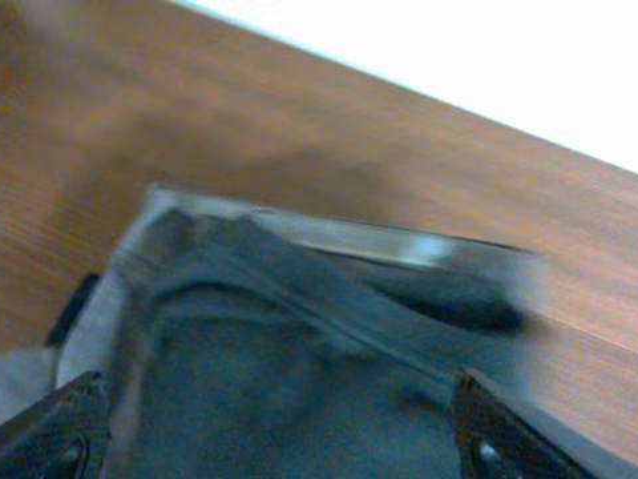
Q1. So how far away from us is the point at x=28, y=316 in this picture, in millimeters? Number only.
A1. 273

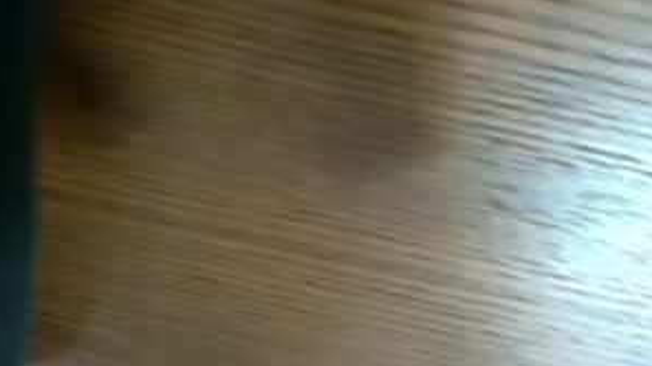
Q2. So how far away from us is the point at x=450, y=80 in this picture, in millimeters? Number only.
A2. 99

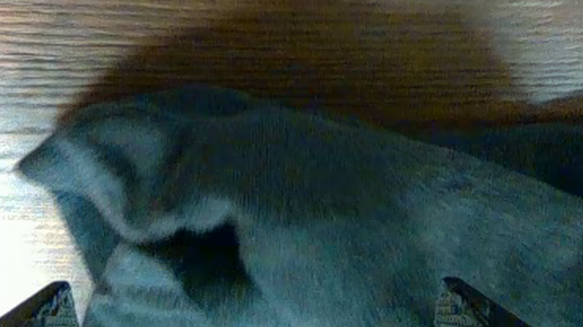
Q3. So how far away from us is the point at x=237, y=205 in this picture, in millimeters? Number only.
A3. 102

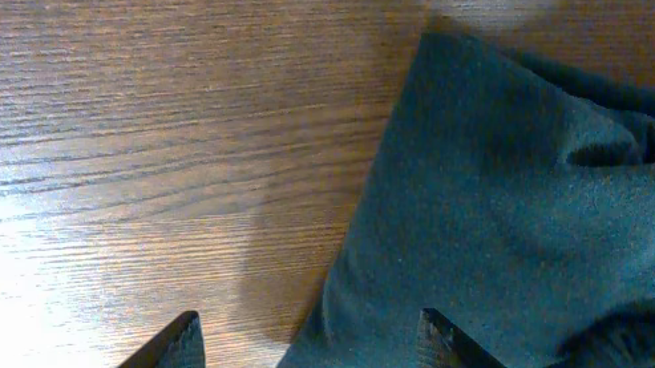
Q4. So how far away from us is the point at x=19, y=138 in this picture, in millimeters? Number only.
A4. 133

